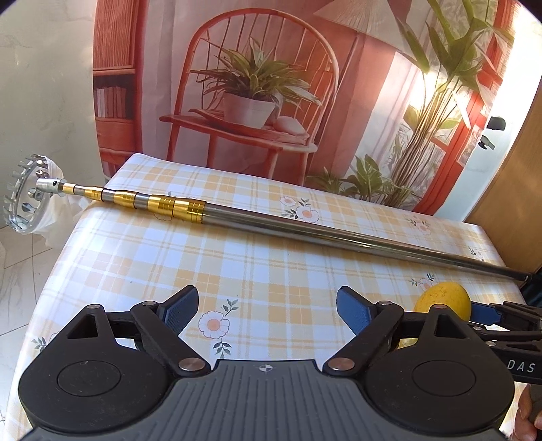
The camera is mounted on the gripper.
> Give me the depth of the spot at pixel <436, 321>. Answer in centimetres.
~7.4 cm
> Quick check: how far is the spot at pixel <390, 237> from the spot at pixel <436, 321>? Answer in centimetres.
~36.7 cm
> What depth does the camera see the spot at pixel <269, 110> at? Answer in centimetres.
~62.6 cm
